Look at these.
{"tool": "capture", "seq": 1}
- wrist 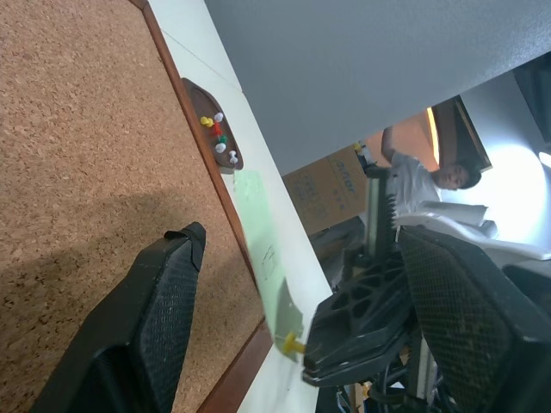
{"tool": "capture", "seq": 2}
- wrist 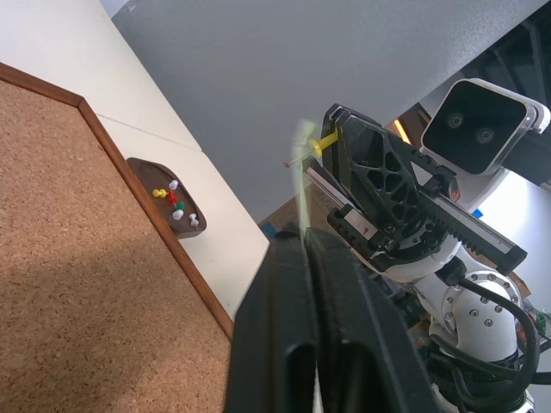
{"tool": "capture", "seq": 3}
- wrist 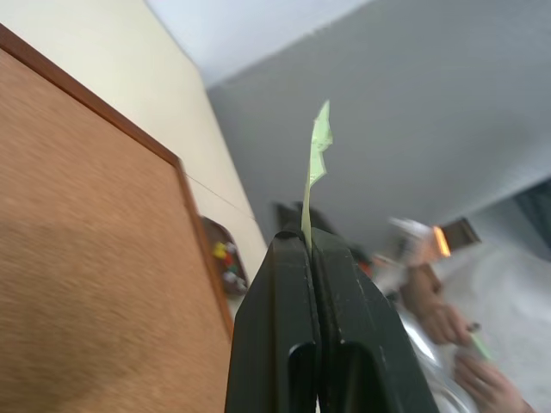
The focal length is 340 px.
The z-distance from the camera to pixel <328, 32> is 801 mm.
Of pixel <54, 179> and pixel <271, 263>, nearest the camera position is pixel <271, 263>.
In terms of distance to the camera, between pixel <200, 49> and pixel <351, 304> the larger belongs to pixel <200, 49>.
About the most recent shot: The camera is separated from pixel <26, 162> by 162 mm.
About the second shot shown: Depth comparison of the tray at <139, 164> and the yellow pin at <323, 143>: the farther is the tray.
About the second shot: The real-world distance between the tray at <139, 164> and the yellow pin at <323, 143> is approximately 249 mm.
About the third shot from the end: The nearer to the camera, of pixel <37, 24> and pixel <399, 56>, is pixel <37, 24>.
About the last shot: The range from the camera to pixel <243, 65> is 825 mm.
